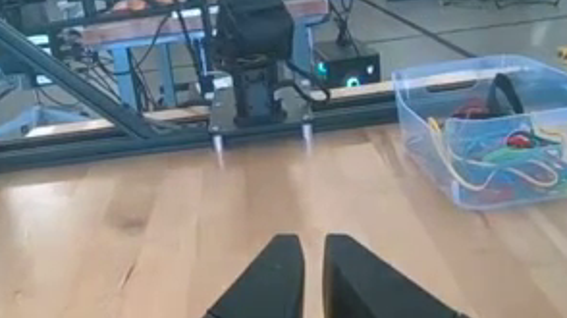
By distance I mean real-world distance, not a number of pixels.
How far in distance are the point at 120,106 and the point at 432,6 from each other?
386.3 cm

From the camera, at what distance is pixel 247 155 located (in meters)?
0.717

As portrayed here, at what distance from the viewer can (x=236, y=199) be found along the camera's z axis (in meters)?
0.603

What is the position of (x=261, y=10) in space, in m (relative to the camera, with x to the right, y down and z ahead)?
(-0.026, -0.168, 0.716)

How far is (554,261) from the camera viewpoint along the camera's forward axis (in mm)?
445

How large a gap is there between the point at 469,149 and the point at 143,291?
0.912 ft

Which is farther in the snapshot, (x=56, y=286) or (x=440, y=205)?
(x=440, y=205)

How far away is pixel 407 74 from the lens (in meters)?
0.682

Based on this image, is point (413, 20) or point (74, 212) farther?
point (413, 20)

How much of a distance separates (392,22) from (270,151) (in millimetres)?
3438

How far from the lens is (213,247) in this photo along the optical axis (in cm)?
51.9

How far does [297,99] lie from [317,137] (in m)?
0.069

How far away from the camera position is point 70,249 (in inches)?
21.33

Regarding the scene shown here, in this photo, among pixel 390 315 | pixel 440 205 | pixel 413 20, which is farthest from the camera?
pixel 413 20

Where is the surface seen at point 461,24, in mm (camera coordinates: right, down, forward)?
(1110, -843, 4002)

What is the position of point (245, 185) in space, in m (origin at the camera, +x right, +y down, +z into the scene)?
(-0.039, 0.027, 0.632)

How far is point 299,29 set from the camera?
0.750m

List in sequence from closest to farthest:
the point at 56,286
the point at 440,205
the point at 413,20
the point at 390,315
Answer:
the point at 390,315
the point at 56,286
the point at 440,205
the point at 413,20

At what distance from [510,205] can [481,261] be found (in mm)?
91

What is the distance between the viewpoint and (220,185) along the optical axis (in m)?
0.639

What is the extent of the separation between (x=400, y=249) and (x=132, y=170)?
1.153 ft

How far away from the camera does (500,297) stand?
1.355 ft

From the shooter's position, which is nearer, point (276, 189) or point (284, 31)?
point (276, 189)
